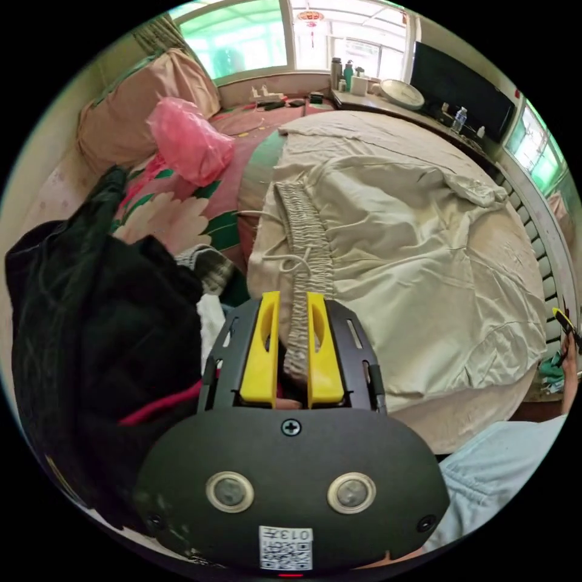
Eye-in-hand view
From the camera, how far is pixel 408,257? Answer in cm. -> 22.6
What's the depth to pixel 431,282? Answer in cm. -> 21.6
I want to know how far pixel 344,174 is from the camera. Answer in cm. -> 27.4
